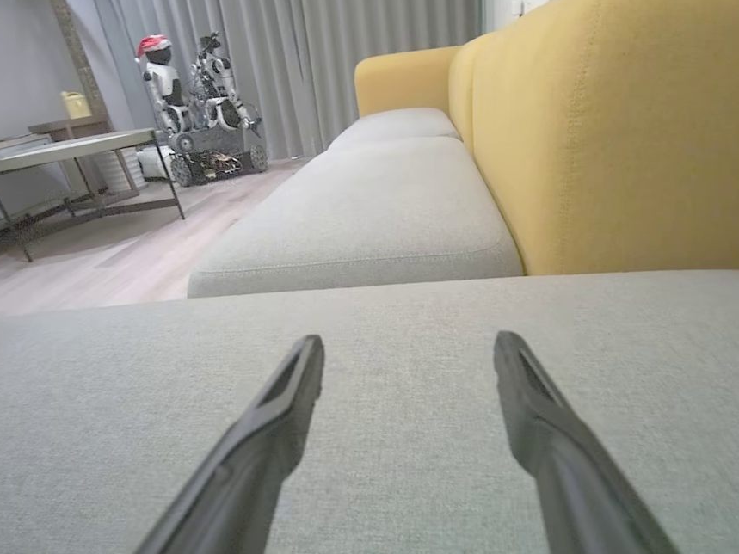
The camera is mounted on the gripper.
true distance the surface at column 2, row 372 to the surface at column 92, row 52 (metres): 4.0
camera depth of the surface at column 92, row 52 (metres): 3.5
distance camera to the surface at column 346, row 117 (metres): 3.8
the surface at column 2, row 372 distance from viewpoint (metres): 0.4
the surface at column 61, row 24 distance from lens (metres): 3.1
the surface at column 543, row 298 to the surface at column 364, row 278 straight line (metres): 0.3
